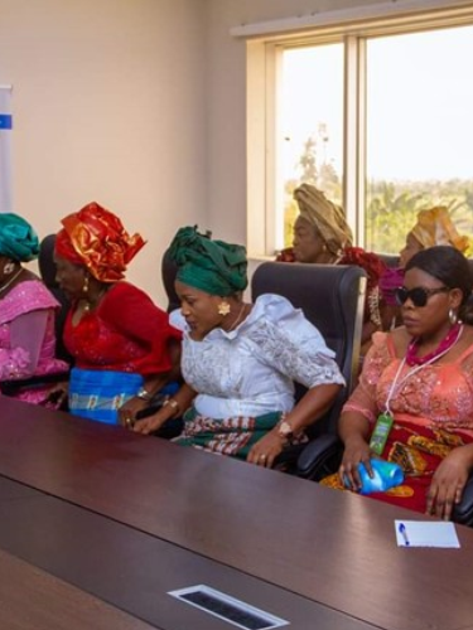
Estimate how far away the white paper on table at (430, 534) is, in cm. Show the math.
Endpoints: (395, 533), (457, 535)
Physical span ≈ 11.2 cm
Span in pixels = sqrt((457 - 395)^2 + (535 - 533)^2) = 62 px
Focal length ≈ 1120 px
Distance = focal length * physical span / span in pixels = 1120 * 11.2 / 62 = 202.3 cm
